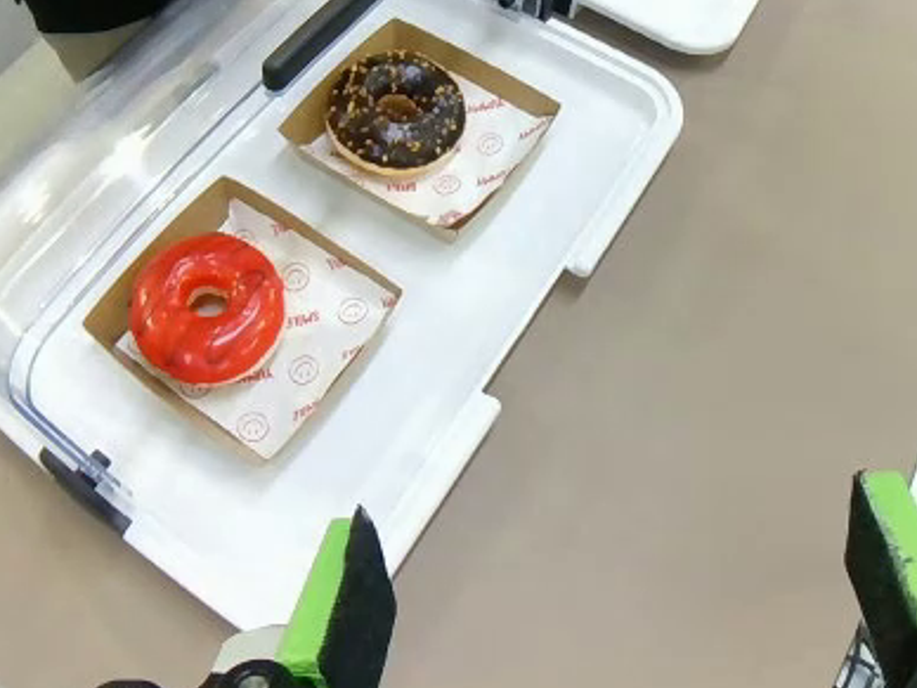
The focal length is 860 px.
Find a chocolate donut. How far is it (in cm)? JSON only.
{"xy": [393, 119], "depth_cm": 54.4}
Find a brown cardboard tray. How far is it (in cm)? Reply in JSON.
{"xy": [400, 36], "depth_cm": 59.1}
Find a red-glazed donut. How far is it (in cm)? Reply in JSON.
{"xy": [194, 346], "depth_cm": 44.0}
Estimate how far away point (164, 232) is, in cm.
48.3
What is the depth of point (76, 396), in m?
0.448
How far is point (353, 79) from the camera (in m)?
0.545
